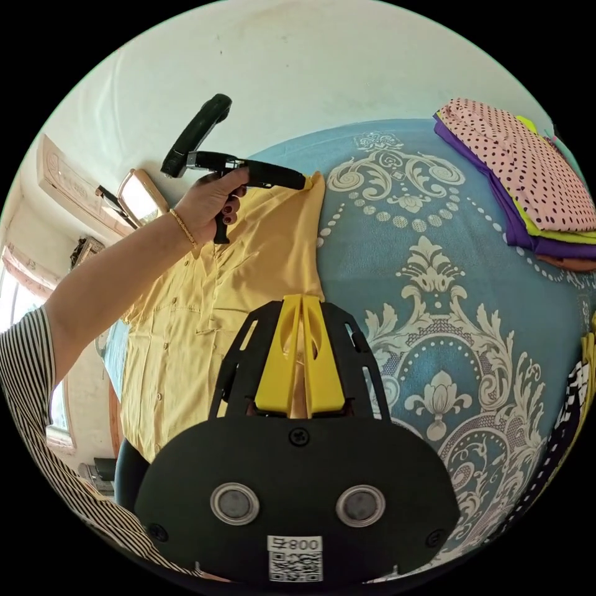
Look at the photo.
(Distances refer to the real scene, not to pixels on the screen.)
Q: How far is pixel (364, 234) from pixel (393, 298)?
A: 0.085 metres
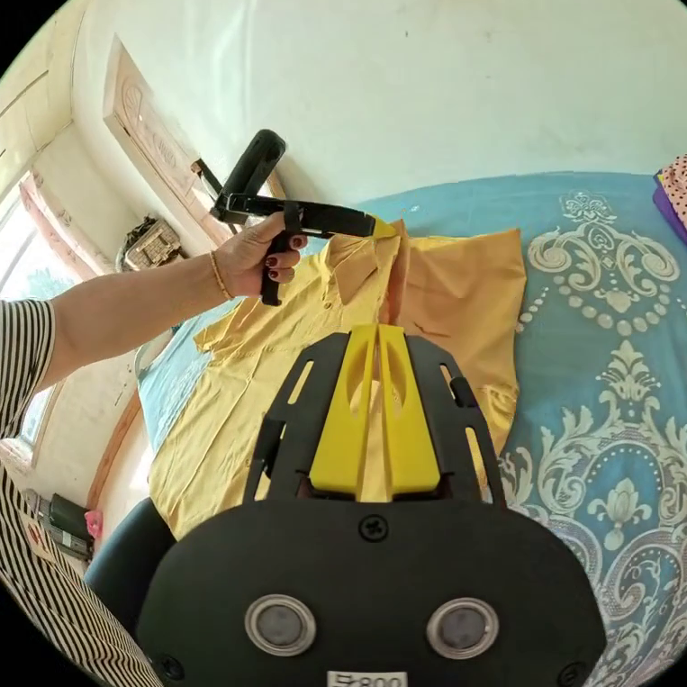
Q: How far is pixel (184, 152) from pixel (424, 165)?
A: 1.413 metres
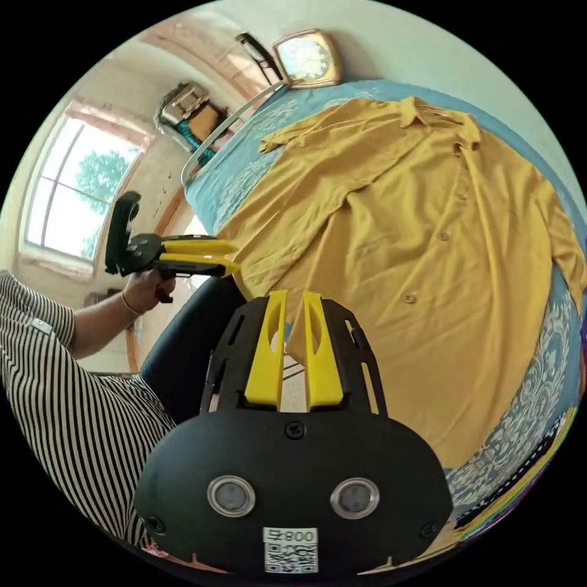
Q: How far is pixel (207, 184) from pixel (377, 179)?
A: 0.653 metres
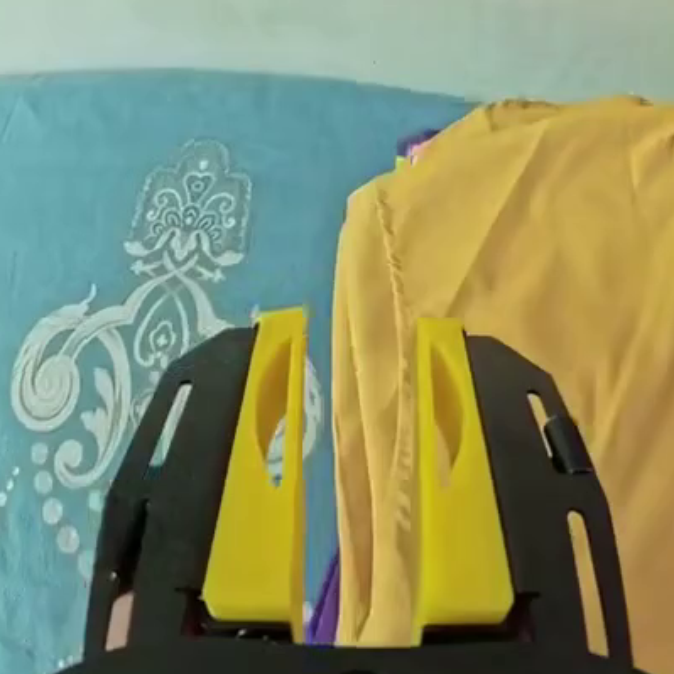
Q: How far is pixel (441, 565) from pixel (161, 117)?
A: 0.440 metres
